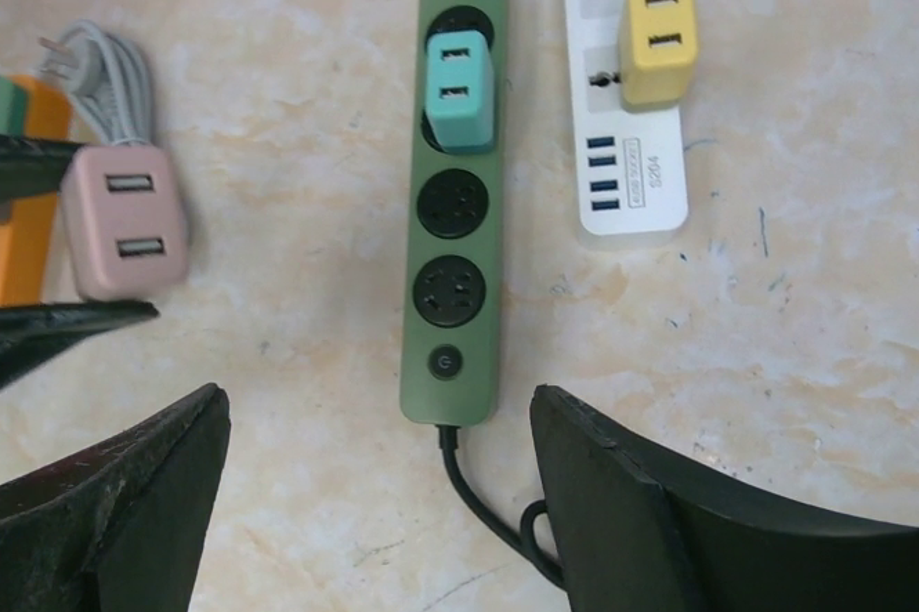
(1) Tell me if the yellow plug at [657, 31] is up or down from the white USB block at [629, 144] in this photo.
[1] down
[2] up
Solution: [2]
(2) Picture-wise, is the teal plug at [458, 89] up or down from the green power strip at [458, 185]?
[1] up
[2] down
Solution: [1]
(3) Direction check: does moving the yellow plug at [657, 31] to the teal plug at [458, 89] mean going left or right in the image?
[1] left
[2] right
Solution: [1]
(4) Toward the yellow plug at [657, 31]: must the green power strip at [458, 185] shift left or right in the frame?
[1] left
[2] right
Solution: [2]
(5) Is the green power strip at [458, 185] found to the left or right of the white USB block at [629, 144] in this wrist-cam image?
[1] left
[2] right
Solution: [1]
